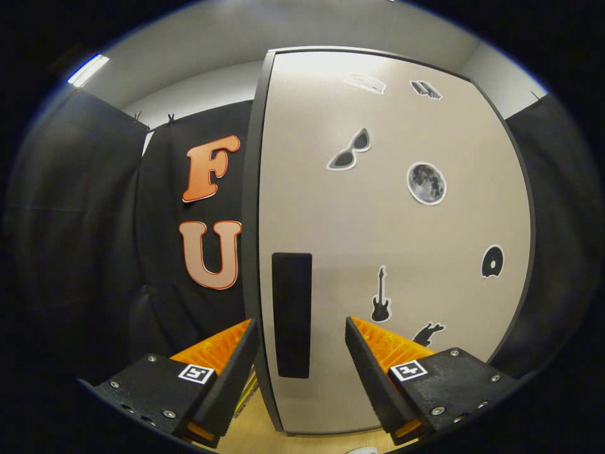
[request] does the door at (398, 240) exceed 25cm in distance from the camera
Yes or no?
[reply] No.
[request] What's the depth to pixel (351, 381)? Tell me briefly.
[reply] 14.6cm, roughly.
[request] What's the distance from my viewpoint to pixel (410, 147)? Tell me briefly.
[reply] Estimated at 16.1cm.
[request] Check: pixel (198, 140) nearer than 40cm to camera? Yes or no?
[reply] No.
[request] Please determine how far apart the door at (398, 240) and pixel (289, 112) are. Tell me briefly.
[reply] approx 17.0cm
